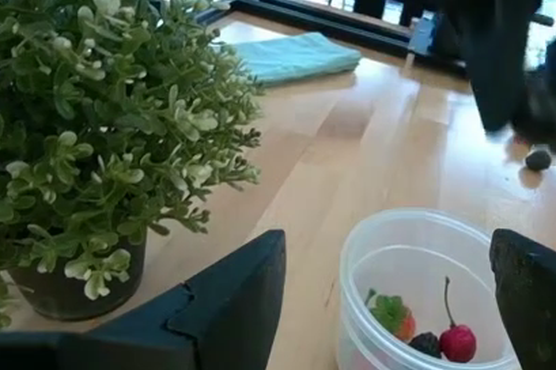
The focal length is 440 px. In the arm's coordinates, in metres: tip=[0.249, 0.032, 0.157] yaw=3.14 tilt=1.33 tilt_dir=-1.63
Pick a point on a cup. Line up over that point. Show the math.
Cup: pixel (427, 297)
Where the gripper would land: below the image
Error right in the image ≈ 0.079 m
Error up in the image ≈ 0.120 m
Image right, in the arm's axes = (cos(yaw), sin(yaw)) = (cos(3.14), sin(3.14)) = (-1.000, 0.002)
Image up, in the arm's axes = (-sin(yaw), cos(yaw)) = (-0.002, -1.000)
Move = error right × image right + error up × image up = 0.079 × (-1.000, 0.002) + 0.120 × (-0.002, -1.000) = (-0.079, -0.120) m
Goal = tip + move = (0.249, 0.032) + (-0.079, -0.120) = (0.170, -0.088) m
Distance to move = √((-0.079)² + (-0.120)²) = 0.144 m
Lined up before moving (within 0.02 m)? 0.144 ≥ 0.02, so no
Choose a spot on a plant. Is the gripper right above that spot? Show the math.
Plant: pixel (55, 119)
Where the gripper would land: below the image
Error right in the image ≈ -0.115 m
Error up in the image ≈ 0.065 m
Image right, in the arm's axes = (cos(yaw), sin(yaw)) = (cos(3.14), sin(3.14)) = (-1.000, 0.002)
Image up, in the arm's axes = (-sin(yaw), cos(yaw)) = (-0.002, -1.000)
Move = error right × image right + error up × image up = -0.115 × (-1.000, 0.002) + 0.065 × (-0.002, -1.000) = (0.115, -0.065) m
Goal = tip + move = (0.249, 0.032) + (0.115, -0.065) = (0.364, -0.033) m
Distance to move = √(0.115² + (-0.065)²) = 0.132 m
Lined up (within 0.02 m)? 0.132 ≥ 0.02, so no
